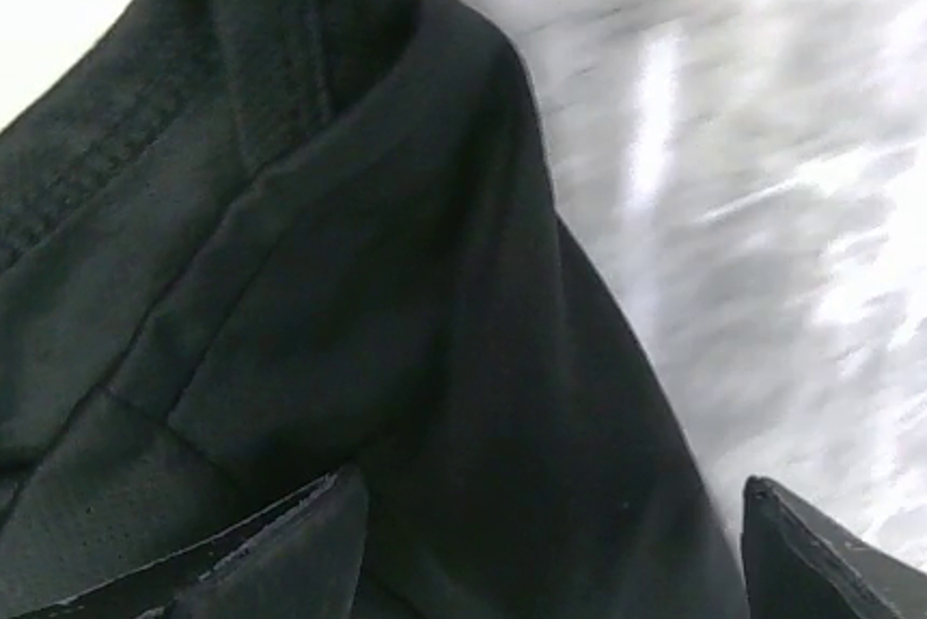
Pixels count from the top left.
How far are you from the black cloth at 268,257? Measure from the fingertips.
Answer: It measures 6 centimetres.
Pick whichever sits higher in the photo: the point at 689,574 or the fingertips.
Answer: The fingertips are higher in the photo.
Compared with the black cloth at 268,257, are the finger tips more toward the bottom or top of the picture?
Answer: The finger tips are nearer the bottom of the picture than the black cloth at 268,257.
